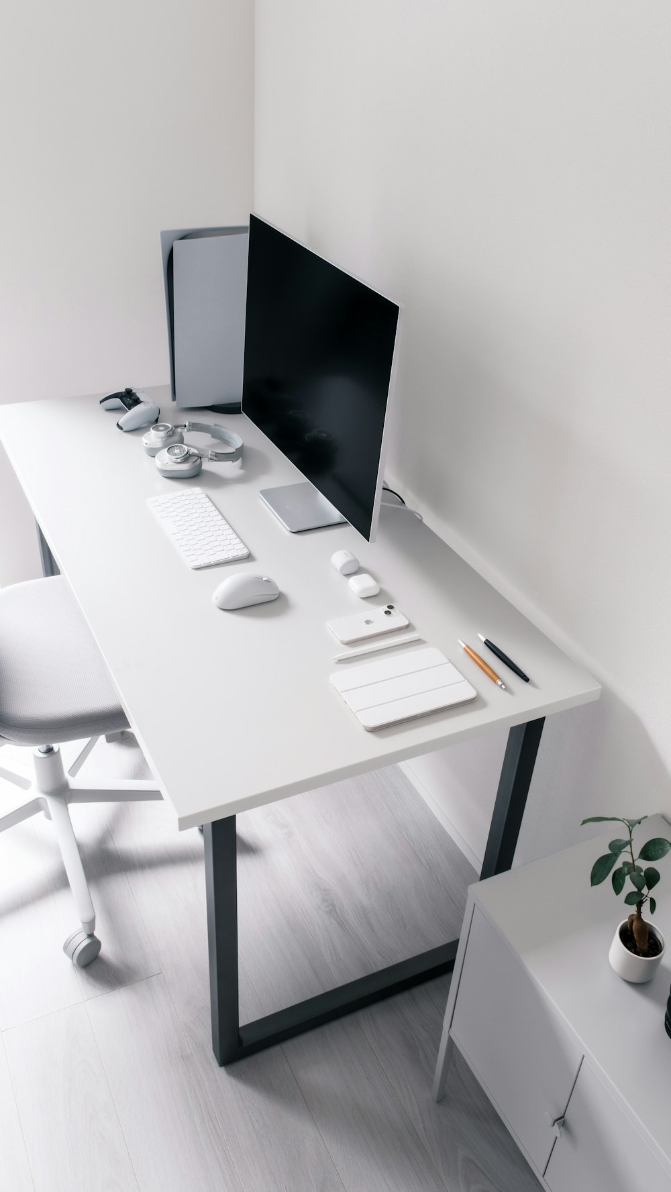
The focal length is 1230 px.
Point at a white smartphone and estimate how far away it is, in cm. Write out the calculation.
Location: (367, 624)
Endpoints: (331, 632), (405, 616)
Span in pixels = √((405 − 331)² + (632 − 616)²) = 76 px
Actual span ≈ 13.0 cm
Depth = focal length × actual span / span in pixels = 1230 × 13.0 / 76 = 210.4 cm
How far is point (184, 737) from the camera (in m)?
1.90
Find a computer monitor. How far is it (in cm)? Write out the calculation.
Location: (319, 378)
Endpoints: (290, 237), (368, 540)
Span in pixels = √((368 − 290)² + (540 − 237)²) = 313 px
Actual span ≈ 58.2 cm
Depth = focal length × actual span / span in pixels = 1230 × 58.2 / 313 = 228.7 cm
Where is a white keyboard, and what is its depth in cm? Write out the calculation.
Location: (196, 528)
Endpoints: (149, 497), (234, 559)
Span in pixels = √((234 − 149)² + (559 − 497)²) = 105 px
Actual span ≈ 19.8 cm
Depth = focal length × actual span / span in pixels = 1230 × 19.8 / 105 = 231.9 cm
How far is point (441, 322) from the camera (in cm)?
233.1
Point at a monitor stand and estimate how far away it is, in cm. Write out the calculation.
Location: (300, 507)
Endpoints: (259, 492), (343, 521)
Span in pixels = √((343 − 259)² + (521 − 492)²) = 89 px
Actual span ≈ 17.6 cm
Depth = focal length × actual span / span in pixels = 1230 × 17.6 / 89 = 243.2 cm
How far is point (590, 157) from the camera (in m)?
1.90
